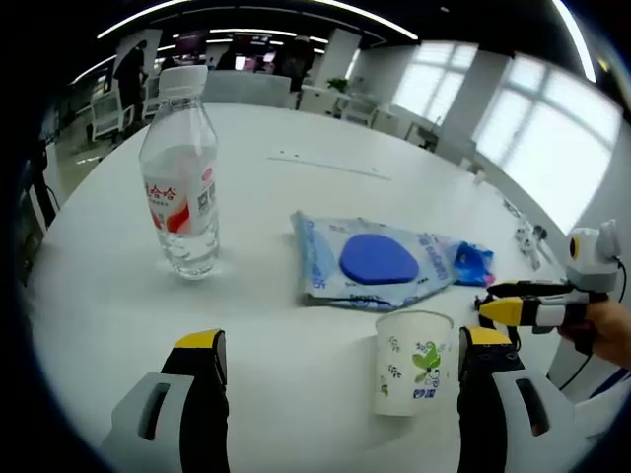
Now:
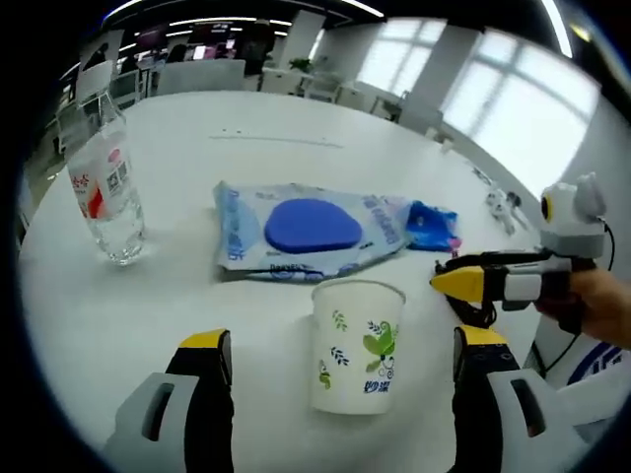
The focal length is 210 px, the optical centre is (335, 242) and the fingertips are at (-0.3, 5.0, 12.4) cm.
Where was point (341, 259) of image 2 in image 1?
[404, 292]
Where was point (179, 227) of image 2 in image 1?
[255, 249]
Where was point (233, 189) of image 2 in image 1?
[309, 220]
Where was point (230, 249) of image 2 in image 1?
[313, 278]
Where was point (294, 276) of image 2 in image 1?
[369, 305]
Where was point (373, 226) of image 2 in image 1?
[426, 262]
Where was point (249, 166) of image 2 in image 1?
[313, 193]
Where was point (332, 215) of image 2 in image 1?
[394, 251]
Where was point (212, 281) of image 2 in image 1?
[293, 305]
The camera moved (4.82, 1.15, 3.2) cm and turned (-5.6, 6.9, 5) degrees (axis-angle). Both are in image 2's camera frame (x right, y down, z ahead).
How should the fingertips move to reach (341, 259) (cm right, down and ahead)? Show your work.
Match in image 1: (404, 292)
Lens distortion: too large to triangulate
Estimated depth ≈ 20.9 cm
Right of the camera = (x - centre x) * depth / focal length = (341 - 335) * 20.9 / 210 = 0.6 cm
Down from the camera = (y - centre y) * depth / focal length = (259 - 242) * 20.9 / 210 = 1.7 cm
From the fingertips = (right, down, depth) - fingertips = (0.6, 1.7, 20.9) - (-0.3, 5.0, 12.4) = (0.9, -3.3, 8.5) cm
Between the fingers? no
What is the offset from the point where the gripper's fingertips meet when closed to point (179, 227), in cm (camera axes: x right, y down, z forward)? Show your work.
Match in image 1: (255, 249)
Lens distortion: too large to triangulate
Estimated depth ≈ 17.4 cm
Right of the camera ≈ -16.3 cm
Down from the camera ≈ -1.6 cm
From the fingertips = (right, down, depth) - fingertips = (-16.3, -1.6, 17.4) - (-0.3, 5.0, 12.4) = (-16.0, -6.6, 5.0) cm
Between the fingers? no
